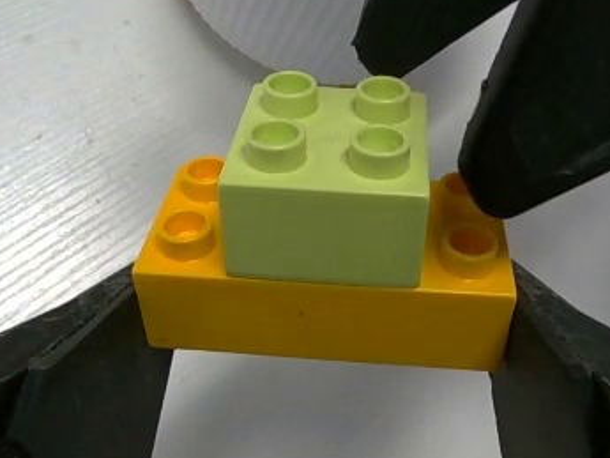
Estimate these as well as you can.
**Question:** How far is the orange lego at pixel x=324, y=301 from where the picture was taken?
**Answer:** 11.5 cm.

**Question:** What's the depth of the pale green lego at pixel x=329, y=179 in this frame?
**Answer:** 10.3 cm.

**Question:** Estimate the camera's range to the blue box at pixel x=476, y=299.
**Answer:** I can't find the blue box in this picture.

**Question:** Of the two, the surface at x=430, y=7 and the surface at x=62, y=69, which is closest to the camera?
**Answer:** The surface at x=430, y=7.

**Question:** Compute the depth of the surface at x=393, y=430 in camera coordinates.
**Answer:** 29.2 cm.

